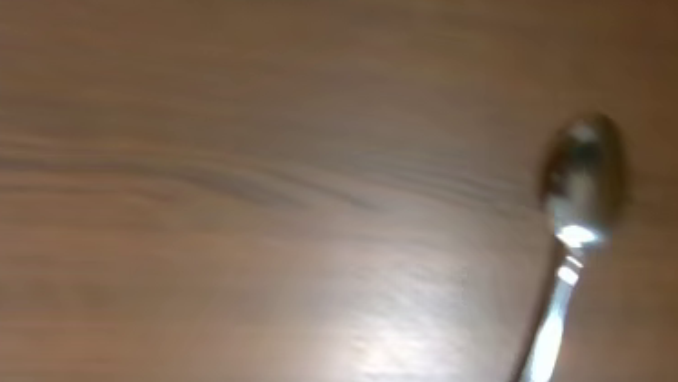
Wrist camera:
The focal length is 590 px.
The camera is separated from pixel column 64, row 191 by 25.8 cm.
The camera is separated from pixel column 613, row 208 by 30.6 cm.
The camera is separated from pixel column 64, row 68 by 24.0 cm.
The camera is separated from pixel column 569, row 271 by 31.7 cm.
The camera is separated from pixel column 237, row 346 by 30.1 cm.
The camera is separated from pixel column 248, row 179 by 26.9 cm.
